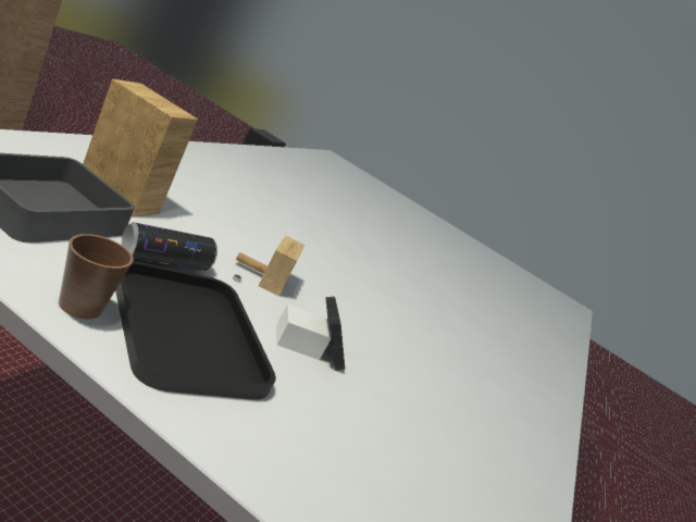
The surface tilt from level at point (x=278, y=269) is 90°.
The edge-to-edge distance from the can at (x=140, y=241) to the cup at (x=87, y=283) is 12 centimetres.
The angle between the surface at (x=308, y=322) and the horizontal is 0°.
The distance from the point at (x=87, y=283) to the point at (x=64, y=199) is 31 centimetres.
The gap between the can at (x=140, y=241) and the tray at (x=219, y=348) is 2 centimetres.
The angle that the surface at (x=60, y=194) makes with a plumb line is 90°.
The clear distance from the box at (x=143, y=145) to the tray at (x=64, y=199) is 4 centimetres.
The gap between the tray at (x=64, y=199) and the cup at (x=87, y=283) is 11 centimetres.
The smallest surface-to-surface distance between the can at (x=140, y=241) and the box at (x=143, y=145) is 11 centimetres.
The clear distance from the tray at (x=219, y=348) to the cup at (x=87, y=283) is 2 centimetres.
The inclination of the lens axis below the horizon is 19°.
